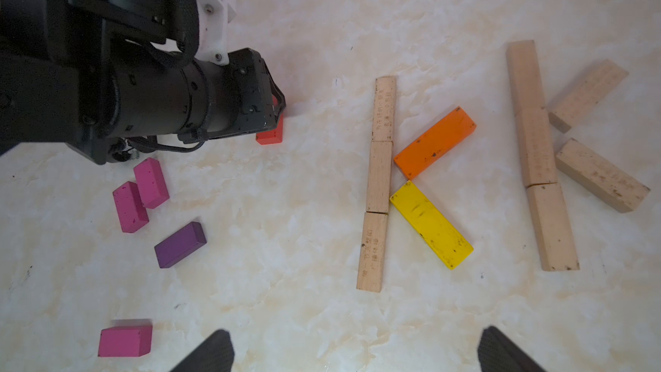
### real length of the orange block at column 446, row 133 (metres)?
0.090 metres

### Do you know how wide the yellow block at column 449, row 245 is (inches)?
1.1 inches

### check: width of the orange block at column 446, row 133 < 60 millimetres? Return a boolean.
True

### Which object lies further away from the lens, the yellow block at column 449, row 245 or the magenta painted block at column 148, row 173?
The magenta painted block

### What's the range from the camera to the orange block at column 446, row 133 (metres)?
0.279 metres

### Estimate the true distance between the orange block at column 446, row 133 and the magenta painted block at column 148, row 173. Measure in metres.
0.387 metres

